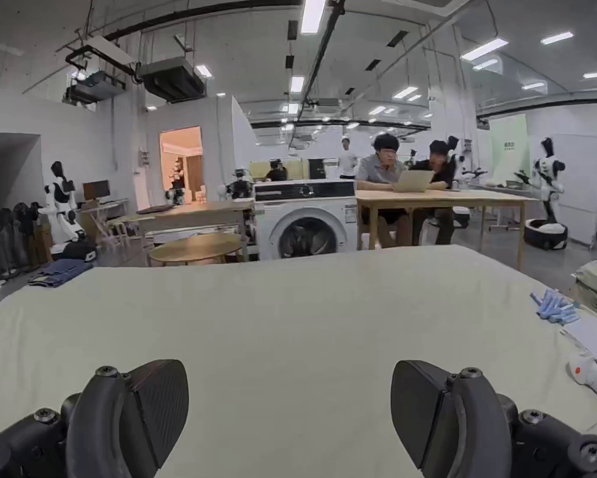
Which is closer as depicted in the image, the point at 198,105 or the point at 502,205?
the point at 502,205

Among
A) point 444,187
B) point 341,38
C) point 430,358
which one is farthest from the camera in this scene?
point 341,38

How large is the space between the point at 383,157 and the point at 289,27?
5.961 metres

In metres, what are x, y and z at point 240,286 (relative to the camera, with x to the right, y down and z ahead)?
(-0.173, 0.140, 0.731)

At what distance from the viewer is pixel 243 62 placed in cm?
666.7

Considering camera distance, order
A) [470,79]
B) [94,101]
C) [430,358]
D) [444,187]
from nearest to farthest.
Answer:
[430,358]
[444,187]
[94,101]
[470,79]

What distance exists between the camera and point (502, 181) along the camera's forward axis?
372.4cm

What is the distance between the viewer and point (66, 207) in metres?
2.548

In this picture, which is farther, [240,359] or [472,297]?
[472,297]

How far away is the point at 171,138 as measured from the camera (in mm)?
5733

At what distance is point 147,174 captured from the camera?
18.124 feet

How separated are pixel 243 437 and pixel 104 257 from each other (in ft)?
13.405

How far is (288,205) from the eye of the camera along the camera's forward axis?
137.0 centimetres

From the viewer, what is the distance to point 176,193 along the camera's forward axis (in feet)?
10.667

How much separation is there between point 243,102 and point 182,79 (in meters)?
3.345

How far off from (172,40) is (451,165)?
7.285m

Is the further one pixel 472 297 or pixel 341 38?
pixel 341 38

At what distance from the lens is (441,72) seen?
4.962 m

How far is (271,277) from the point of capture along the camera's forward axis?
796mm

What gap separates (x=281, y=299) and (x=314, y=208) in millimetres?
825

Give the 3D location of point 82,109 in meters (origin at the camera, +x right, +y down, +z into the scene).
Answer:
(-4.661, -2.879, 3.718)

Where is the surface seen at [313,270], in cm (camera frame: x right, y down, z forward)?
(4.8, 10.3, 83.3)

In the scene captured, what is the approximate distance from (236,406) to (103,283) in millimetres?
771
